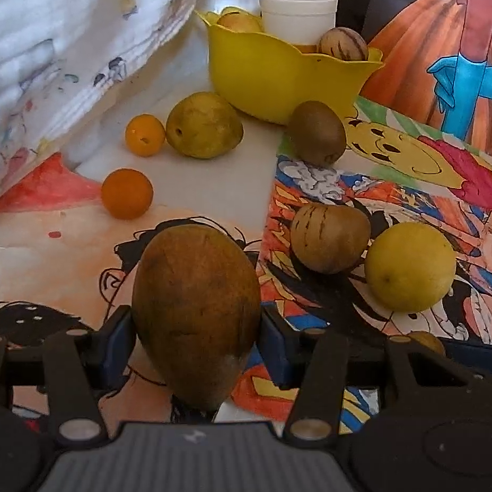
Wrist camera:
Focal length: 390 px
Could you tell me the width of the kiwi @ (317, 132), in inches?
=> 2 in wide.
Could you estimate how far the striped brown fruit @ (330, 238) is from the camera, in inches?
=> Somewhere near 8 in.
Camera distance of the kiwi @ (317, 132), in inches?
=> Maybe 13 in.
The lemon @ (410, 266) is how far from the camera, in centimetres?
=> I'd estimate 19 cm.
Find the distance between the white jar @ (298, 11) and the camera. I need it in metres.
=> The white jar @ (298, 11) sits about 0.33 m away.
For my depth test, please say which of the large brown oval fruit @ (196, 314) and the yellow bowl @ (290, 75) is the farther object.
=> The more distant is the yellow bowl.
